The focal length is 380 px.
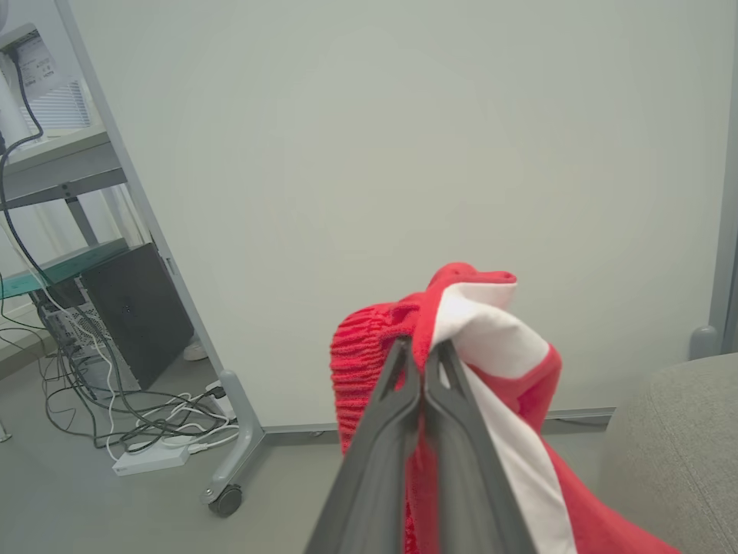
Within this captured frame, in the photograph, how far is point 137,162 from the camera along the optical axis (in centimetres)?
72.0

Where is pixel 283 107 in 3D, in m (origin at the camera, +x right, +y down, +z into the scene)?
(-0.134, -0.268, 0.617)

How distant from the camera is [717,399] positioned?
0.30 m

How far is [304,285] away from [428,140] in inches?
13.70

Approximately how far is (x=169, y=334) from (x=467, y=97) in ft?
5.18

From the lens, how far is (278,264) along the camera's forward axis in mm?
731

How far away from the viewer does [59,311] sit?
1330mm

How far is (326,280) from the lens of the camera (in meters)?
0.72

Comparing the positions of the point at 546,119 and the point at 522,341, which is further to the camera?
the point at 546,119

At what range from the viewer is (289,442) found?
96.4cm

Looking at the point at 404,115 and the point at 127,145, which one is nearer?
the point at 404,115

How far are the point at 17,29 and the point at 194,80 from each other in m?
0.59

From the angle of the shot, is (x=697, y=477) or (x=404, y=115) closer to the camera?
(x=697, y=477)

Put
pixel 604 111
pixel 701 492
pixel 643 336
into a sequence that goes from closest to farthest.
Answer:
pixel 701 492
pixel 604 111
pixel 643 336

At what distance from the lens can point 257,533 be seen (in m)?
0.73

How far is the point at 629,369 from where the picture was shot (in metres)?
0.64

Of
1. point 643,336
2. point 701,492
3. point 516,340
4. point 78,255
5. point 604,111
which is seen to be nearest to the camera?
point 516,340

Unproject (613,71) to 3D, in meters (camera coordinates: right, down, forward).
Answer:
(0.337, -0.285, 0.482)

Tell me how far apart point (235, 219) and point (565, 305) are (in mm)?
604

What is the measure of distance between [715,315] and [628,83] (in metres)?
0.41

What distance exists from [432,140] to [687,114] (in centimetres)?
36.5

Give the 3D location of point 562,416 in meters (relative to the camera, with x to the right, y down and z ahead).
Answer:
(0.382, 0.278, 0.711)

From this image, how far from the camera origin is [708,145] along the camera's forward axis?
48.2 cm
